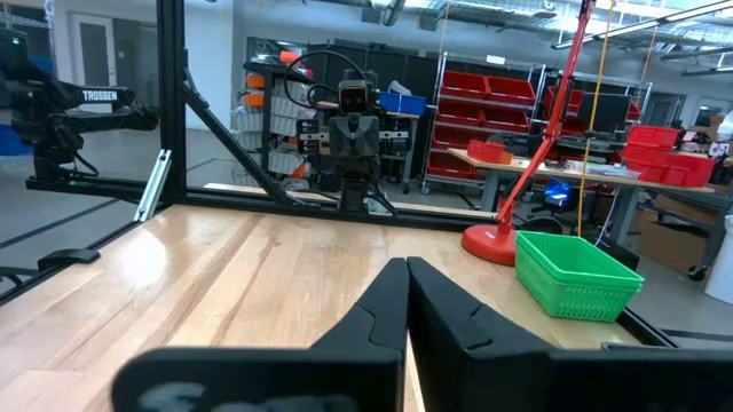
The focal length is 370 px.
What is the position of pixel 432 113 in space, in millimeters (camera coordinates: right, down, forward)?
(609, -894, 3523)

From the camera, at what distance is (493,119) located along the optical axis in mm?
3549

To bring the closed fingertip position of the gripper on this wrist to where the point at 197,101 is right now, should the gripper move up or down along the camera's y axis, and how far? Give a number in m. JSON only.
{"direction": "up", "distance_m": 0.212}

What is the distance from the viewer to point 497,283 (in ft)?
1.816

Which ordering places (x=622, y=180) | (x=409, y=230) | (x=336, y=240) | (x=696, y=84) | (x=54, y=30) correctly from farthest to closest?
(x=696, y=84), (x=54, y=30), (x=622, y=180), (x=409, y=230), (x=336, y=240)

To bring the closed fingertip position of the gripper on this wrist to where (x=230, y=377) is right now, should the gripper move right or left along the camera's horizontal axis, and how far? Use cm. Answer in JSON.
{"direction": "left", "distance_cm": 2.4}

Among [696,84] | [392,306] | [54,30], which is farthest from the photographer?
[696,84]

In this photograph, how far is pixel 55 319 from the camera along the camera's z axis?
35.9 cm

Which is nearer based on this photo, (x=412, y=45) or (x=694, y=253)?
(x=694, y=253)

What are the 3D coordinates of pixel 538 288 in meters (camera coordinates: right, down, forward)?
(0.233, 0.111, 0.506)

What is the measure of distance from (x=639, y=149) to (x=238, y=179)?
253.7cm

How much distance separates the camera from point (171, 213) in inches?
26.42

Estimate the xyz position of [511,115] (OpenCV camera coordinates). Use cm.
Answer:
(137.2, -89.1, 354.5)

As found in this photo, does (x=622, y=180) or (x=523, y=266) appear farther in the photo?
(x=622, y=180)

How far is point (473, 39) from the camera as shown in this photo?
4134 mm

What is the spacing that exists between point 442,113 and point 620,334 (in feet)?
10.759

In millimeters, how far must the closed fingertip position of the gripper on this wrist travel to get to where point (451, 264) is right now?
510

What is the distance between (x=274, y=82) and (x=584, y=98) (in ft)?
8.924

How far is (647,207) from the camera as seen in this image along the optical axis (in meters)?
3.027

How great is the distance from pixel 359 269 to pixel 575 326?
292mm

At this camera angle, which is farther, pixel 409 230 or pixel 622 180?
pixel 622 180

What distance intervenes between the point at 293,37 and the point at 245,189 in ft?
12.781

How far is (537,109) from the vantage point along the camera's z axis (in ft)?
11.580

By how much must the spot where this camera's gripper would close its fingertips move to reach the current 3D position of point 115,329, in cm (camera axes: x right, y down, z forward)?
(-25.6, 9.9, 24.8)

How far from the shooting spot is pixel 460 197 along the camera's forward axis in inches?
143.45

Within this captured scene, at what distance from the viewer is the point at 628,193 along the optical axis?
2677 mm

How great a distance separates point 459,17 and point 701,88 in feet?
9.310
